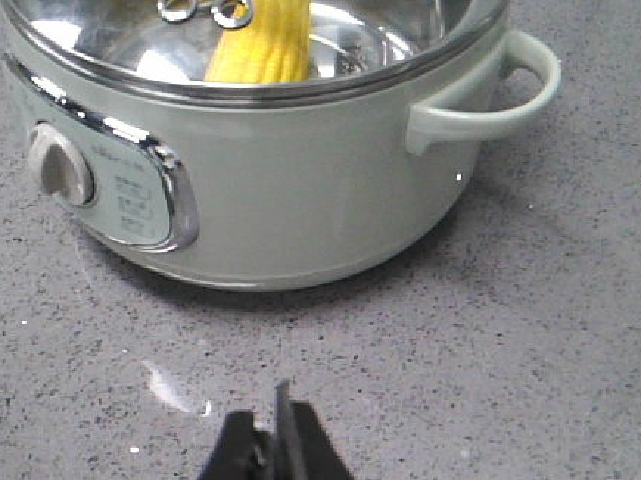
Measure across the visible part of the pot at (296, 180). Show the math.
Actual size ≈ 22.6 cm
Edges: (16, 109), (543, 109)
Size in the image = 543 - 16 = 527 px
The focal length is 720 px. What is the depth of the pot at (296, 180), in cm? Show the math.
Depth = focal length * actual size / size in the image = 720 * 22.6 / 527 = 30.9 cm
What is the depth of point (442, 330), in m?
0.366
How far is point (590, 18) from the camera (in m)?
0.536
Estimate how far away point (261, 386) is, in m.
0.347
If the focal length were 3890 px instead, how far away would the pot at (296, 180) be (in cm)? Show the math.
Depth = focal length * actual size / size in the image = 3890 * 22.6 / 527 = 166.8 cm
